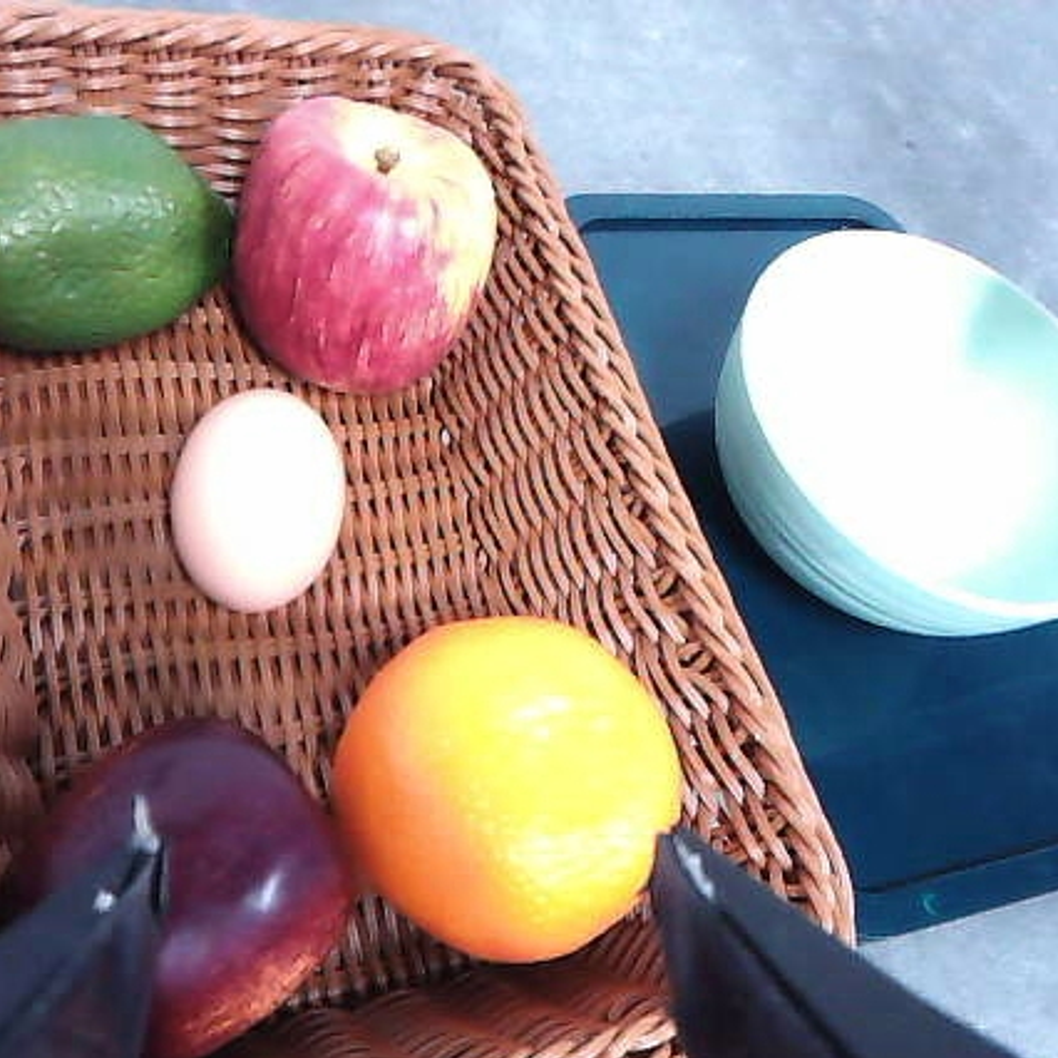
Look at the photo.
(1) I'd like the distance from the camera to the green fruit at (63, 229). In mm, please. Roughly is fine. Number only.
Solution: 279
(2) narrower than 80 mm, the egg at (259, 497)? (yes/no)
Solution: yes
(3) Determine whether the egg at (259, 497) or the dark red fruit at (197, 875) is closer to the camera.
Solution: dark red fruit
(4) Let me know the depth of the orange fruit at (507, 786). In mm, please. Roughly is fine. Number only.
Solution: 232
